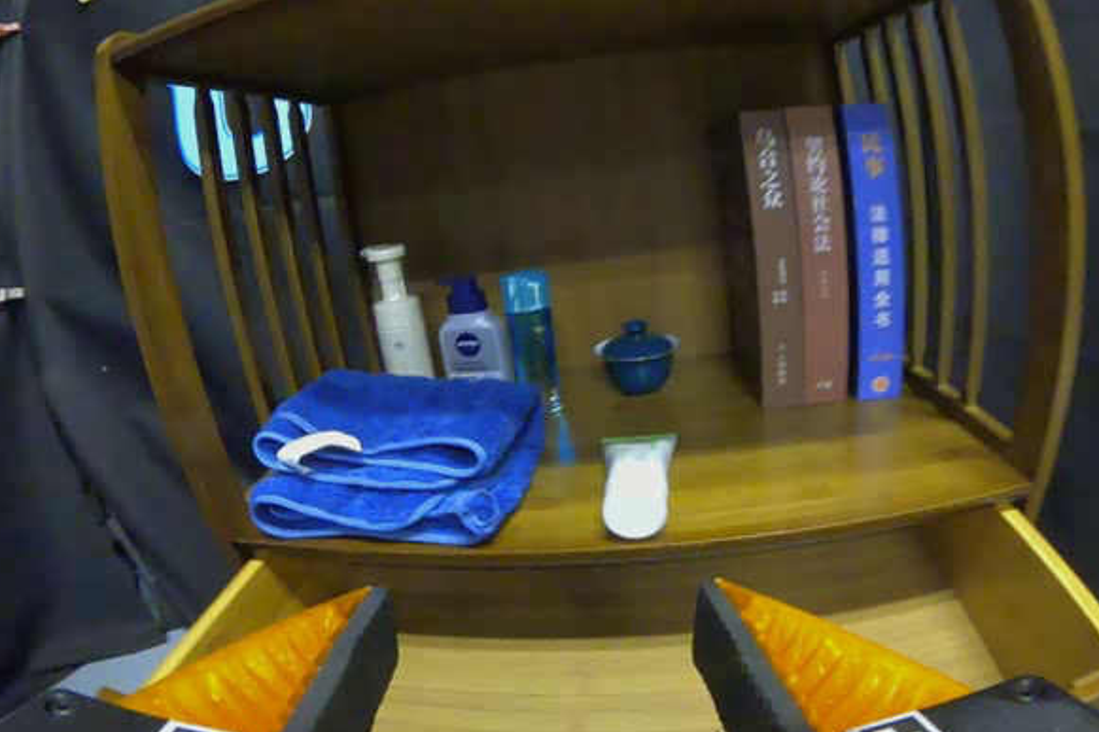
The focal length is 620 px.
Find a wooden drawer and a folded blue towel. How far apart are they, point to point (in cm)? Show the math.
Wooden drawer: at (549, 710), depth ~ 32.4 cm
Folded blue towel: at (398, 454), depth ~ 38.5 cm
Gap in the image plane ~ 20.2 cm
Depth gap = 38.5 - 32.4 = 6.1 cm
Straight-line distance = sqrt(gap in the image plane**2 + depth gap**2) = sqrt(20.2**2 + 6.1**2) = 21.1 cm
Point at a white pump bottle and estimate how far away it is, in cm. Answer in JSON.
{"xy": [400, 313], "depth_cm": 53.5}
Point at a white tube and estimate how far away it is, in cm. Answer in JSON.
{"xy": [638, 485], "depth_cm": 35.3}
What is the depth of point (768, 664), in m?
0.100
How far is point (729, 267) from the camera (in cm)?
58.4
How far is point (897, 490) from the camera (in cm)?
33.2
